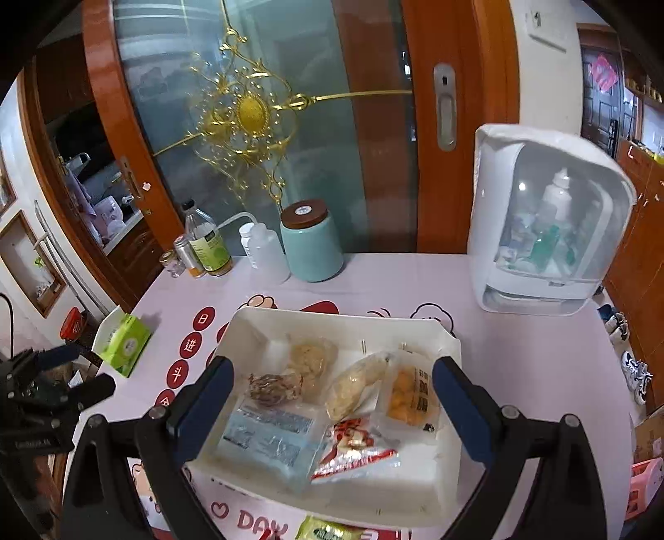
Which piece, left or right, would the green packet at (120, 338) land in if the picture were sliced top to bottom at a point between the teal canister and the green packet at (120, 338)?
Answer:
Left.
If this photo were flipped left to right, would the teal canister appear to the right or left of the green packet at (120, 338)?
Answer:
Left.
